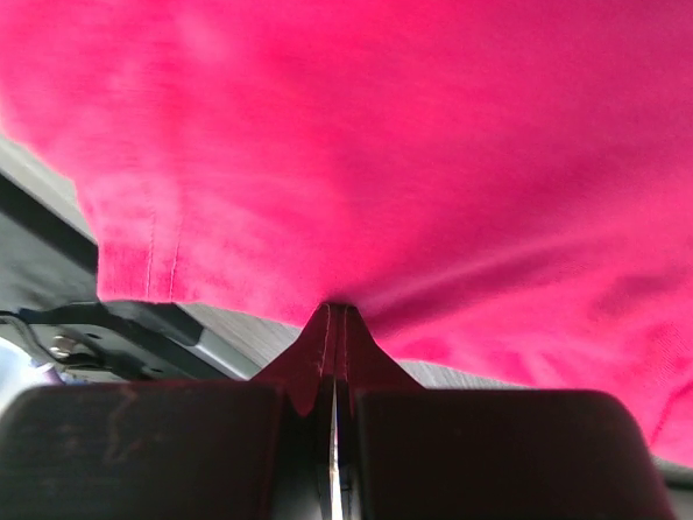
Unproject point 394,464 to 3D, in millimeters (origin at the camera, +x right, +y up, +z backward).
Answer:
(3, -14, -32)

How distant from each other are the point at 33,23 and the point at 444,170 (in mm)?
73

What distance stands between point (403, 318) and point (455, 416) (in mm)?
101

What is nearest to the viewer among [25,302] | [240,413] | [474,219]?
[240,413]

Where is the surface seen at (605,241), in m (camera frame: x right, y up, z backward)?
(0.052, 0.004, -0.091)

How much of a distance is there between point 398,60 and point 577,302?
0.249ft

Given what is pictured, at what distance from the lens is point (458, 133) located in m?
0.077

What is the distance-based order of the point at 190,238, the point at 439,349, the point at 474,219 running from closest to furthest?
1. the point at 474,219
2. the point at 190,238
3. the point at 439,349

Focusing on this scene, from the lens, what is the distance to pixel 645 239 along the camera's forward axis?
8.8cm

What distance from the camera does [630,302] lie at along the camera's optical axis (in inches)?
4.13

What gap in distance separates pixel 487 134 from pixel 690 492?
0.320 m

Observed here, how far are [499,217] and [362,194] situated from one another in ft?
0.090

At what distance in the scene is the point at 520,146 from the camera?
7.6cm

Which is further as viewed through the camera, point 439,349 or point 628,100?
point 439,349

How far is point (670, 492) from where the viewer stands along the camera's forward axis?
0.281 metres

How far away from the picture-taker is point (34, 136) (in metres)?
0.092

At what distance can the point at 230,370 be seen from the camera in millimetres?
230

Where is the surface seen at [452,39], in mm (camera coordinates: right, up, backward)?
(15, 31, -64)

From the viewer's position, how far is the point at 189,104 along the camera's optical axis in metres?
0.081

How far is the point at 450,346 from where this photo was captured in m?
0.146

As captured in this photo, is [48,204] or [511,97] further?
[48,204]

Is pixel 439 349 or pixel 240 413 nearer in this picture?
pixel 240 413

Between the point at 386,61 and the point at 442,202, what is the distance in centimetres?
3.1
